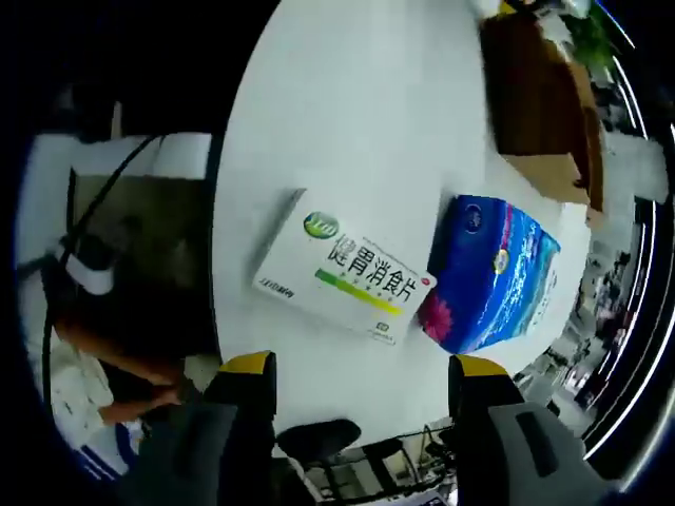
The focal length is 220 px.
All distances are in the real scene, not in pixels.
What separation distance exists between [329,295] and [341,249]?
0.031 meters

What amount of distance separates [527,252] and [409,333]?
140 millimetres

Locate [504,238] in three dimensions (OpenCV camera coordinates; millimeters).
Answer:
(116, -15, 141)

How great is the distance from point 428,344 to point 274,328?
163 millimetres

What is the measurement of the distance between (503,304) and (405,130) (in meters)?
0.168

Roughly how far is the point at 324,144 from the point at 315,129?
0.013m

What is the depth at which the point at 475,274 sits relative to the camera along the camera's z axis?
0.510 feet

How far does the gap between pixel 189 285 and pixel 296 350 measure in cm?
9.8

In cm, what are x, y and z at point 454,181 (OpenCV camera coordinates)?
(9.2, -6.9, 17.8)

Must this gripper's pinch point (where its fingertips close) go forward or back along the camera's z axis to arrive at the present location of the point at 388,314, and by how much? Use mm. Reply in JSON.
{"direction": "forward", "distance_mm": 31}

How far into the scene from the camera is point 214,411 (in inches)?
2.02

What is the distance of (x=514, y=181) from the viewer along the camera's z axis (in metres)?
0.215

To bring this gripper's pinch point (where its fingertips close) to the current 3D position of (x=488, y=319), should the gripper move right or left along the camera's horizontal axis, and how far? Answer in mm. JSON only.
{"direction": "right", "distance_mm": 103}

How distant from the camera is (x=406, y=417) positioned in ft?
0.870

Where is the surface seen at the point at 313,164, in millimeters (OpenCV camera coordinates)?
(-25, -61, 135)

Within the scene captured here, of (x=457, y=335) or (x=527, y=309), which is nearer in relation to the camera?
(x=457, y=335)

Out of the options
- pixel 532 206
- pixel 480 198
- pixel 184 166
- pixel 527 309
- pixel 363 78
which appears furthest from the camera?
pixel 532 206

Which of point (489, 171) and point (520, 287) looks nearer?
point (520, 287)

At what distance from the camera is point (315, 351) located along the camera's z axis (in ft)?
0.566

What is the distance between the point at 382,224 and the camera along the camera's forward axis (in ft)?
0.535

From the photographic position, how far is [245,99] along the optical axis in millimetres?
105

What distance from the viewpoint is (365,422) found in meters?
0.232

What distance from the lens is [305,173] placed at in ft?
0.440

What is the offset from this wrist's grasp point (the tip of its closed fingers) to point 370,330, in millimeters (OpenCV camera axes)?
(2, -2, 30)

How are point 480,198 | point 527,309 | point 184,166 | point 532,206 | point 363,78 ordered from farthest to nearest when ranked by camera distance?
1. point 532,206
2. point 527,309
3. point 480,198
4. point 363,78
5. point 184,166

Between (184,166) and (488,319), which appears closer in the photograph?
(184,166)

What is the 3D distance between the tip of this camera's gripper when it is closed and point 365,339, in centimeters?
6.2
